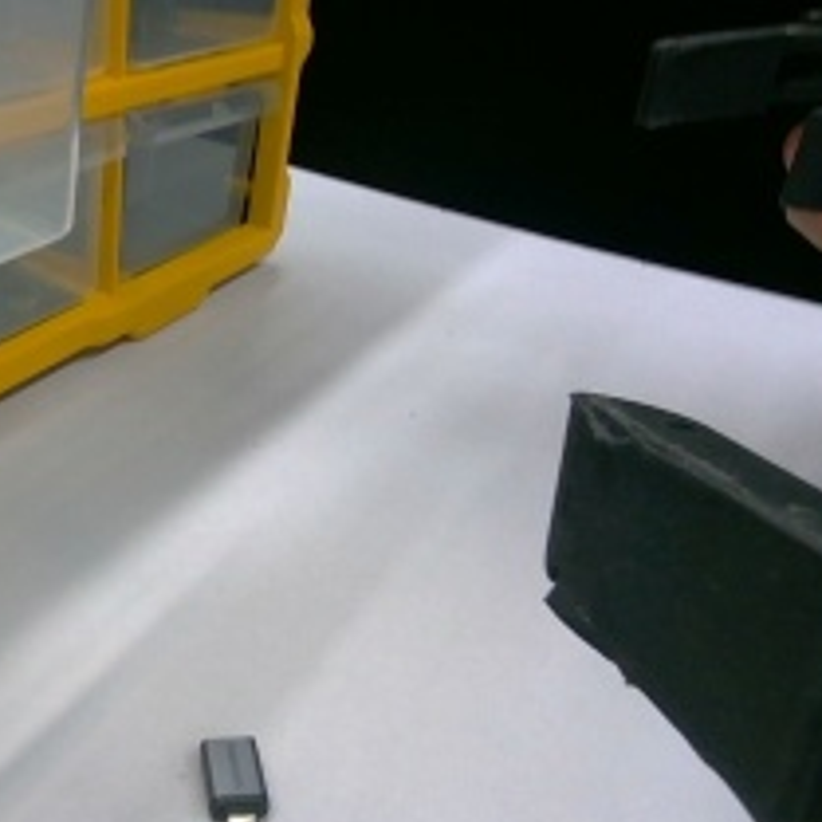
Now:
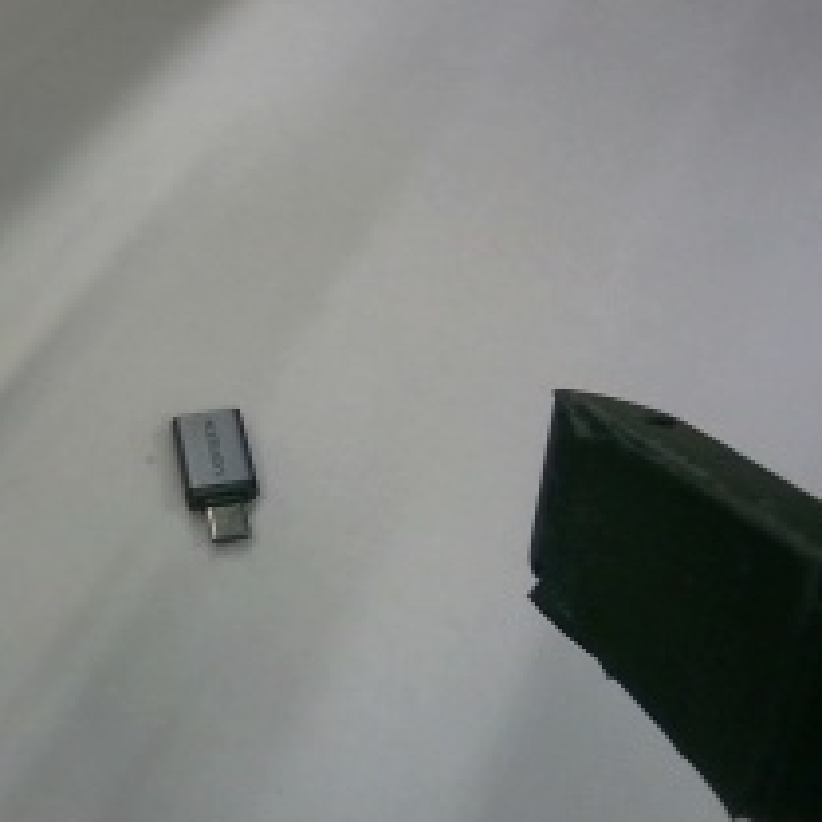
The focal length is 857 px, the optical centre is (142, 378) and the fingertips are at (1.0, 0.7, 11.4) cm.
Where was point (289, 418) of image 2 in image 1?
[294, 755]
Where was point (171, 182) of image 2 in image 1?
[204, 567]
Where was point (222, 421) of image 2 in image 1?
[241, 746]
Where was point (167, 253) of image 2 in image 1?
[200, 617]
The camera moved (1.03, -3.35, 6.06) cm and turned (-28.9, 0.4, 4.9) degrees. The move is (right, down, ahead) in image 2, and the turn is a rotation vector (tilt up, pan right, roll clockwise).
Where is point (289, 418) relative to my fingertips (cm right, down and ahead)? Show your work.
Match in image 1: (294, 755)
Lens distortion: small
Without the rotation = (294, 755) rotated by (28.9, -0.4, -4.9) degrees = (287, 288)
Disparity in y = 288 - 418 = -130 px
Pixels from centre = 288 - 378 = -90 px
Depth = (focal length · move down - pixels from centre · move ahead) / disparity = (857 · (-3.35) - (-90) · 6.06) / (-130) = (-2870.95 - (-545.4)) / (-130) = -2325.55 / (-130) = 17.9 cm
Right of the camera = (x - centre x) · depth / focal length = (289 - 142) · 17.9 / 857 = 3.1 cm
Down from the camera = (y - centre y) · depth / focal length = (418 - 378) · 17.9 / 857 = 0.8 cm
From the fingertips = (right, down, depth) - fingertips = (3.1, 0.8, 17.9) - (1.0, 0.7, 11.4) = (2.1, 0.1, 6.5) cm
Between the fingers? no
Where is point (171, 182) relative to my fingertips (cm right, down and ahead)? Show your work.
Match in image 1: (204, 567)
Lens distortion: small
Without the rotation = (204, 567) rotated by (28.9, -0.4, -4.9) degrees = (196, 119)
Disparity in y = 119 - 182 = -63 px
Pixels from centre = 119 - 378 = -259 px
Depth = (focal length · move down - pixels from centre · move ahead) / disparity = (857 · (-3.35) - (-259) · 6.06) / (-63) = (-2870.95 - (-1569.54)) / (-63) = -1301.41 / (-63) = 20.7 cm
Right of the camera = (x - centre x) · depth / focal length = (171 - 142) · 20.7 / 857 = 0.7 cm
Down from the camera = (y - centre y) · depth / focal length = (182 - 378) · 20.7 / 857 = -4.7 cm
From the fingertips = (right, down, depth) - fingertips = (0.7, -4.7, 20.7) - (1.0, 0.7, 11.4) = (-0.3, -5.4, 9.3) cm
Between the fingers? no
